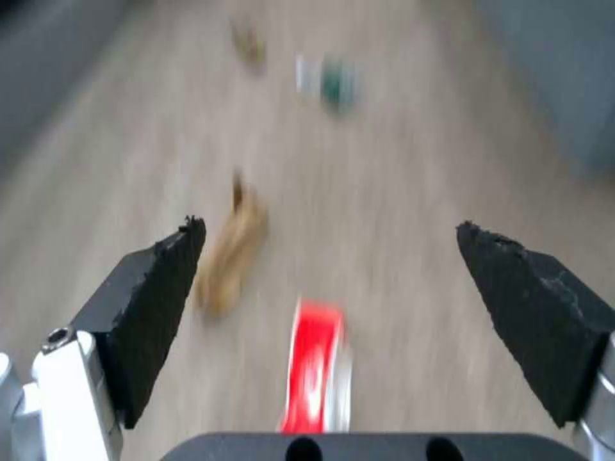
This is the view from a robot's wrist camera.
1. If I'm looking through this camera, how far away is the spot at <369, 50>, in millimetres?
Around 687 mm.
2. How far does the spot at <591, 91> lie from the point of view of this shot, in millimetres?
The spot at <591, 91> sits about 449 mm away.
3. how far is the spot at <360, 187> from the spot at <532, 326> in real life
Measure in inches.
I get 17.2 in.
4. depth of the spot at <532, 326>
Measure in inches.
That's 3.4 in.
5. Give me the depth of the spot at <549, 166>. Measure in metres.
Approximately 0.467 m.
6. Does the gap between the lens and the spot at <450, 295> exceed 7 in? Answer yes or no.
Yes.
